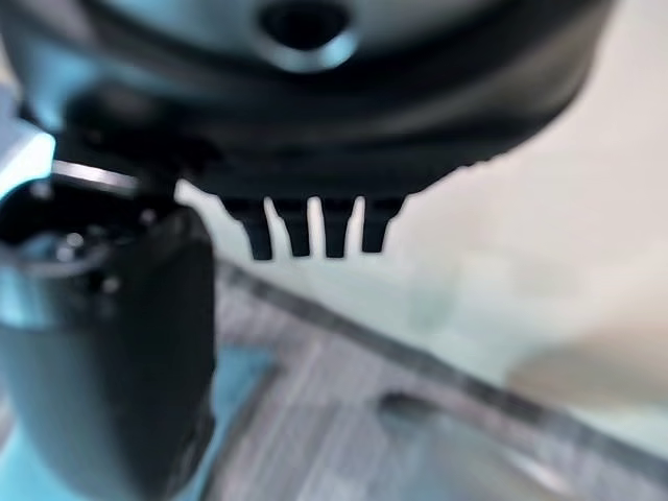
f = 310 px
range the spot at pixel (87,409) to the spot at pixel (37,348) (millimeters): 18
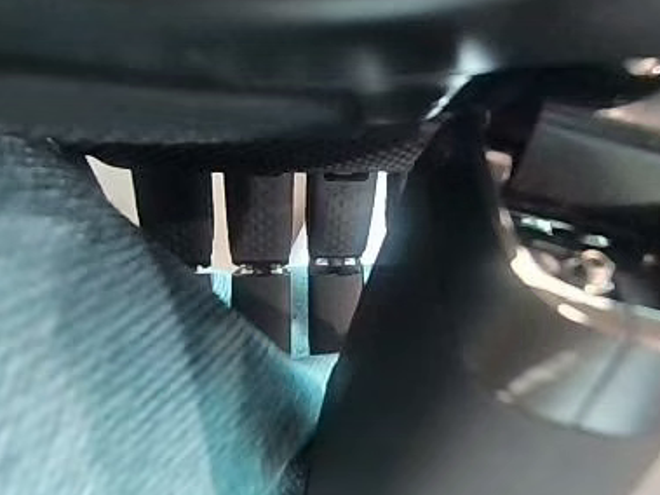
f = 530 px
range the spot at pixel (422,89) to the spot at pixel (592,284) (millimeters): 30
